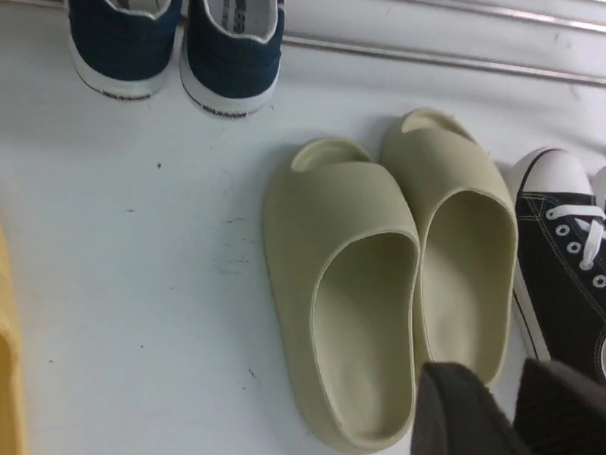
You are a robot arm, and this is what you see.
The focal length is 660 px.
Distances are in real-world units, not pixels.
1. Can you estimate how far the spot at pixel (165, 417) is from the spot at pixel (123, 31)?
About 9.8 inches
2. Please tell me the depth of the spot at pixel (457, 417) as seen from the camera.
About 3.8 inches
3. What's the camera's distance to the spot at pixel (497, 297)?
About 20.7 inches
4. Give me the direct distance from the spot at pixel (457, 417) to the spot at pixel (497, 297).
About 17.6 inches
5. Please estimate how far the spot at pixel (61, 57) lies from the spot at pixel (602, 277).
About 17.0 inches
